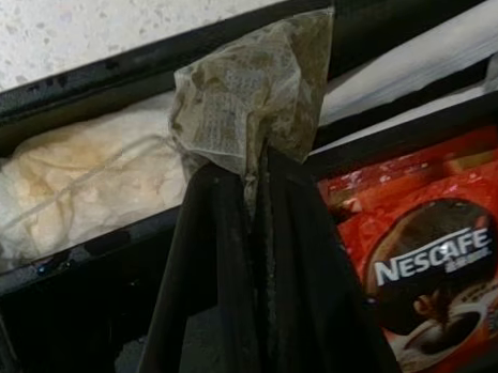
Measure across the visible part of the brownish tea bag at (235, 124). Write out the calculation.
Real span: about 3.4 cm
Edges: (182, 154), (326, 74)
Span in the image = sqrt((326 - 182)^2 + (154 - 74)^2) = 165 px
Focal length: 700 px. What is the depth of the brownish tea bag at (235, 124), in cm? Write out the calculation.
Distance = focal length * real span / span in the image = 700 * 3.4 / 165 = 14.4 cm
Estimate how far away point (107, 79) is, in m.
0.150
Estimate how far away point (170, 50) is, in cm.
15.3
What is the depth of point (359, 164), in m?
0.177
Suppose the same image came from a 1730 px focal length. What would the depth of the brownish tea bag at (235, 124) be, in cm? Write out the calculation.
Distance = focal length * real span / span in the image = 1730 * 3.4 / 165 = 35.6 cm
